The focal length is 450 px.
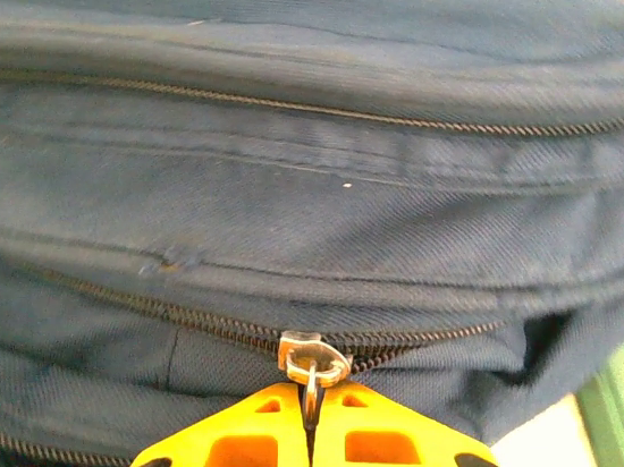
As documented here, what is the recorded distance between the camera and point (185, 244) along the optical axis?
3.38 inches

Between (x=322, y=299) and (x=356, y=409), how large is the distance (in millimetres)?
21

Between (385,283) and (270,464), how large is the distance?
1.48 inches

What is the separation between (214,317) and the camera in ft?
0.291

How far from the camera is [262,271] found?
0.084m

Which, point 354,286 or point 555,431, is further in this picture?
point 555,431

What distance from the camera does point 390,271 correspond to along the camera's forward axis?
8.5 centimetres

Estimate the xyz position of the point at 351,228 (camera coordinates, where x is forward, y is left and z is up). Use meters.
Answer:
(0.088, -0.008, 0.001)

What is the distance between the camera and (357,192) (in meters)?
0.090

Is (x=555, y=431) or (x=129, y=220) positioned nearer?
(x=129, y=220)

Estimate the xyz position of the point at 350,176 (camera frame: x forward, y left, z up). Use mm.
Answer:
(91, -8, 12)

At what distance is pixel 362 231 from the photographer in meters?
0.088

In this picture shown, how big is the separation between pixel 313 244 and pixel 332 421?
0.032 metres

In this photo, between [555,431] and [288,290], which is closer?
[288,290]

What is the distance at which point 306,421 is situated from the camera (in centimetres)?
7.5

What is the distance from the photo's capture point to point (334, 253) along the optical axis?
0.281 ft

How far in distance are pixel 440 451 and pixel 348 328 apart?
3.0cm

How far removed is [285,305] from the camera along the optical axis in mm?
86

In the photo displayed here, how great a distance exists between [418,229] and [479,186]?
0.017 metres

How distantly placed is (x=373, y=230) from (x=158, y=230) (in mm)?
43

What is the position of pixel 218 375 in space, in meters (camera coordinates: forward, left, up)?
(0.094, 0.020, -0.031)
